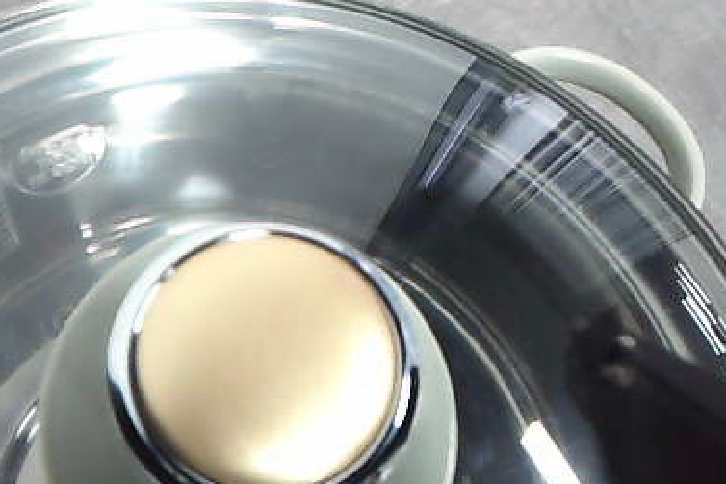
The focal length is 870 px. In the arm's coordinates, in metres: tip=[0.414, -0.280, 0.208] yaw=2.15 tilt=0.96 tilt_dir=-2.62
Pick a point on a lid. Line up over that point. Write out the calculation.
Lid: pixel (89, 128)
Spot straight below the gripper: (279, 351)
Gap right in the image ≈ -0.046 m
Gap up in the image ≈ 0.086 m
Image right, in the arm's axes = (cos(yaw), sin(yaw)) = (cos(2.15), sin(2.15)) = (-0.547, 0.837)
Image up, in the arm's axes = (-sin(yaw), cos(yaw)) = (-0.837, -0.547)
Move = gap right * image right + gap up * image up = -0.046 * (-0.547, 0.837) + 0.086 * (-0.837, -0.547) = (-0.047, -0.086) m
New position = tip + move = (0.414, -0.280) + (-0.047, -0.086) = (0.367, -0.366) m
Length of the move = sqrt((-0.047)^2 + (-0.086)^2) = 0.098 m
Already lined up (within 0.02 m)? 0.098 >= 0.02, so no
